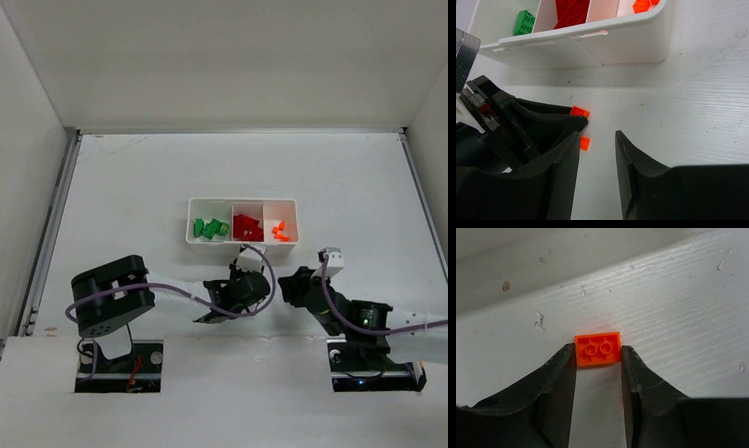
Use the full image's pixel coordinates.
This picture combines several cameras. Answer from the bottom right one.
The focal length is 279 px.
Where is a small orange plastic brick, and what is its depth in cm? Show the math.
Location: (597, 350)
Edges: (596, 333), (600, 365)
Apparent size = √((600 − 596)² + (365 − 333)²) = 32 px
Actual size ≈ 1.7 cm
Distance from the camera = focal length × actual size ÷ apparent size = 279 × 1.7 ÷ 32 = 14.8 cm
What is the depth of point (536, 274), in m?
0.155
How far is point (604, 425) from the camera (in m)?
0.154
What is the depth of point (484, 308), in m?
0.151
